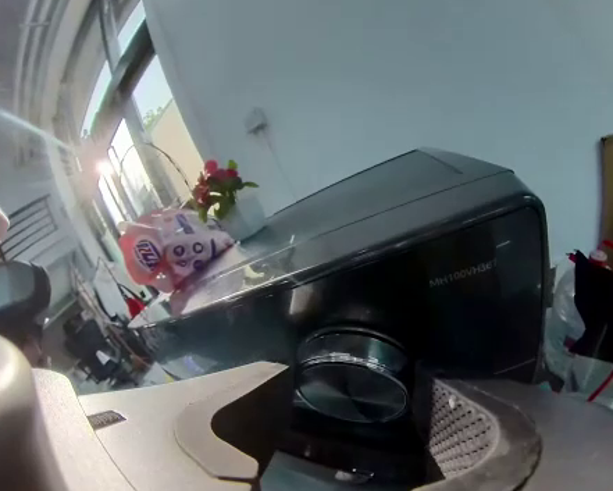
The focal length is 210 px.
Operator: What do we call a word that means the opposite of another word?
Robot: A word with the opposite meaning is called an antonym.
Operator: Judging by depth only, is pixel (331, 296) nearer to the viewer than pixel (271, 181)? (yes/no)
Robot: Yes
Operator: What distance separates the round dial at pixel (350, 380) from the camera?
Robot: I'd say 8 centimetres.
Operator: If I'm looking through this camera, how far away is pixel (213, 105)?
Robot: About 90 centimetres.
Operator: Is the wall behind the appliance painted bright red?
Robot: No, the wall is a pale bluish-grey colour.
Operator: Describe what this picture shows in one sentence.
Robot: A tilted wide-angle view shows a gripper in front of a glossy black appliance with a round knob, with red flowers and a plastic package on or behind it and bright windows to the left.
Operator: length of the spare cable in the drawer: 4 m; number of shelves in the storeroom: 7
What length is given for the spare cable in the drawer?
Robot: 4 m
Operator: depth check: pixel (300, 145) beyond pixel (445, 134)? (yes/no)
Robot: Yes
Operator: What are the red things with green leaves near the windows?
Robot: Red flowers
